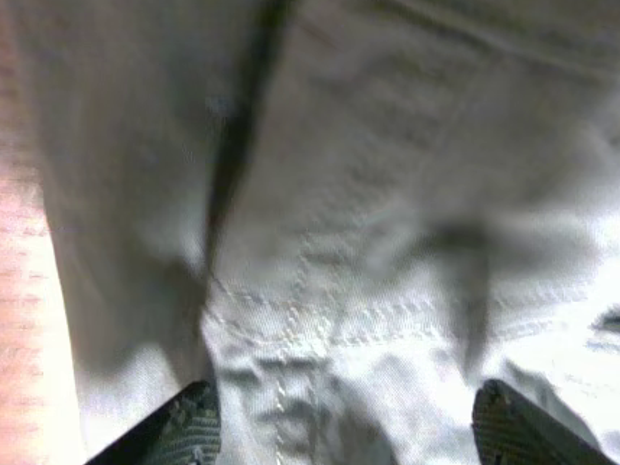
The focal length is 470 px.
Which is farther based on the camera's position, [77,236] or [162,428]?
[77,236]

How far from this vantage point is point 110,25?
87mm

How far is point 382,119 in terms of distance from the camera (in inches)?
3.89

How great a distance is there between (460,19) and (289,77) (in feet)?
0.12

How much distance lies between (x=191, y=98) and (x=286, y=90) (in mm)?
19

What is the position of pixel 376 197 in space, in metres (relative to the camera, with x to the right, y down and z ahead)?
(0.015, -0.008, 0.106)

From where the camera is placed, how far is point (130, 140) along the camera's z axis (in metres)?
0.10

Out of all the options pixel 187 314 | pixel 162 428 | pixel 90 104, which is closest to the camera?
pixel 162 428

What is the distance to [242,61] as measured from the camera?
93mm

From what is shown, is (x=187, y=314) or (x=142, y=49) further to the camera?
(x=187, y=314)

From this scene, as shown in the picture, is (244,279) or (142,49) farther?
(244,279)

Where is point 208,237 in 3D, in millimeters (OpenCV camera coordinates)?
(-22, 1, 108)

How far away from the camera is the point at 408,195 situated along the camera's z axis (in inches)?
4.23

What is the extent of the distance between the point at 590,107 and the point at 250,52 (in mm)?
77

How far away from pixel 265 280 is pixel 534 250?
6.8 cm

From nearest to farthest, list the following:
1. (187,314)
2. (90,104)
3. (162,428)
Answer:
1. (162,428)
2. (90,104)
3. (187,314)

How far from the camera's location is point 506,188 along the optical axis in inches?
4.30

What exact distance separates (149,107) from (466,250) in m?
0.08

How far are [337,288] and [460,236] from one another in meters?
0.03

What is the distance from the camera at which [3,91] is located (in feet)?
0.30

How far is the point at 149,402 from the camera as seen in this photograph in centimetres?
12.4

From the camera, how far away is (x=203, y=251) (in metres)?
0.11

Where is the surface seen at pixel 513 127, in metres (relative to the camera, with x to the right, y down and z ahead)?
(0.046, -0.024, 0.104)
